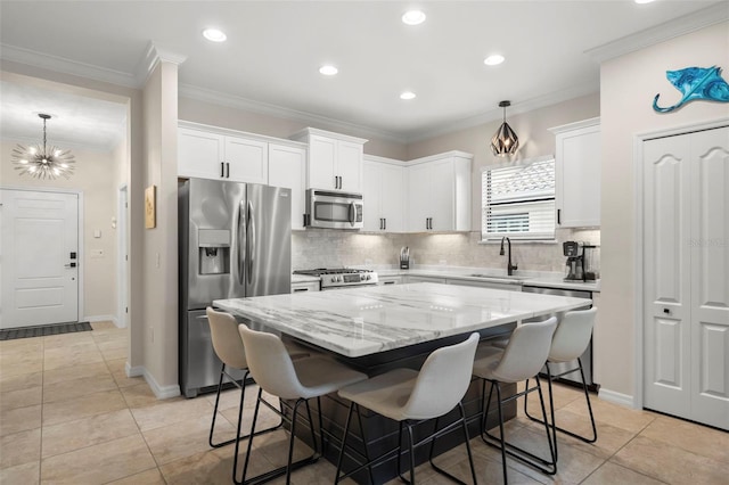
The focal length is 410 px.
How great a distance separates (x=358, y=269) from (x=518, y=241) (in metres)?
2.08

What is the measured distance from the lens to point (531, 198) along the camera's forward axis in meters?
4.70

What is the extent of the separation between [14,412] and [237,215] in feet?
7.31

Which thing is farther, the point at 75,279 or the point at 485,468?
the point at 75,279

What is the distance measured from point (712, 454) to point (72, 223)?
25.8 feet

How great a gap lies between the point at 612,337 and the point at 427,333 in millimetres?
2409

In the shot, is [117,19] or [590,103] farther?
[590,103]

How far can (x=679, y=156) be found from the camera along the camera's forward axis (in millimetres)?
2939

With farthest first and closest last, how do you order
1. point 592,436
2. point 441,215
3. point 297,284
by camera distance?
point 441,215, point 297,284, point 592,436

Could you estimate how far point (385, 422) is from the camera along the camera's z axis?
7.11 feet

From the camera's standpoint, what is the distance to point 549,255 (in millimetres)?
4457

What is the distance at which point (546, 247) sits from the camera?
4.49 meters

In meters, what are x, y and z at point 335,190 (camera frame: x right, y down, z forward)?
(-0.35, -0.62, 4.89)

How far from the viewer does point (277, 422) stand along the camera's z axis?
2914mm

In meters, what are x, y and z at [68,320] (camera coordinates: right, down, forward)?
(-4.60, 1.22, 6.40)

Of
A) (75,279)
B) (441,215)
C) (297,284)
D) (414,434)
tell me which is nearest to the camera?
(414,434)

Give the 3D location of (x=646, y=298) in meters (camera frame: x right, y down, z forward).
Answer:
(2.14, 0.43, 3.12)

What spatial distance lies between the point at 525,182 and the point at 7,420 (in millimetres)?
5172

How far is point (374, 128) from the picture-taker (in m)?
5.67

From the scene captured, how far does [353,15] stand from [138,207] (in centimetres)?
271

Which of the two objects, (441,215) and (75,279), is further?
(75,279)

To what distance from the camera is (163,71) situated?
3.36 meters

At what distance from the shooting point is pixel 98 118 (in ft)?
17.0
